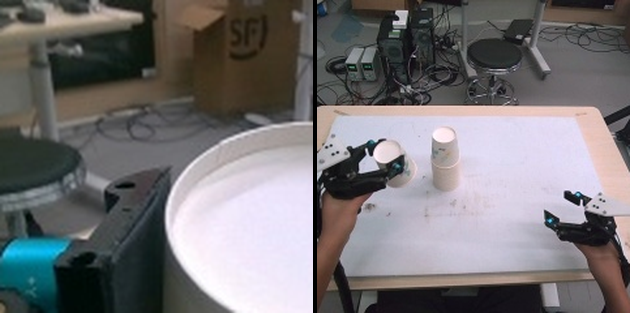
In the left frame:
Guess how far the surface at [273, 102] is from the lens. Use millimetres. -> 2840 millimetres
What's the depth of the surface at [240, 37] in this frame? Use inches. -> 104 inches
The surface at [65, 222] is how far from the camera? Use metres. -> 1.90 metres
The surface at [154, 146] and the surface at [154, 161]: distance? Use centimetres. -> 17 centimetres
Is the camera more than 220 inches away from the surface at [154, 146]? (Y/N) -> N
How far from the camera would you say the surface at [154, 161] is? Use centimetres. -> 235 centimetres
